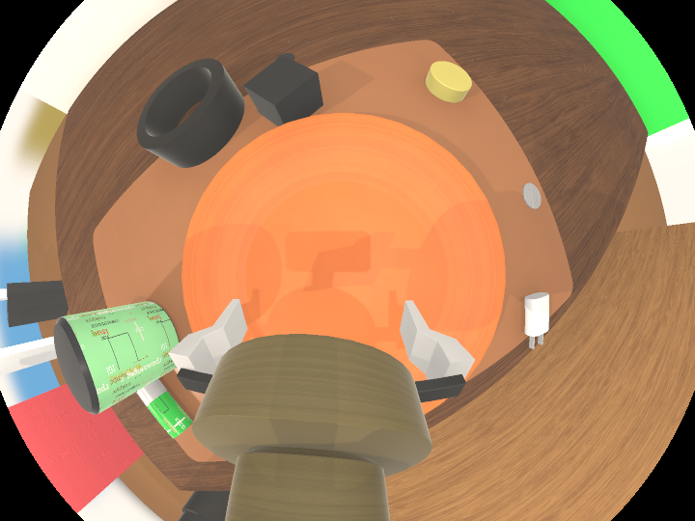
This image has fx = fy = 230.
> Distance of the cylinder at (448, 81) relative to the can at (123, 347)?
0.337 metres
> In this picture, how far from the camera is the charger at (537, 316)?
0.147 metres
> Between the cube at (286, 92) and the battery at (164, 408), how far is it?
0.299 metres
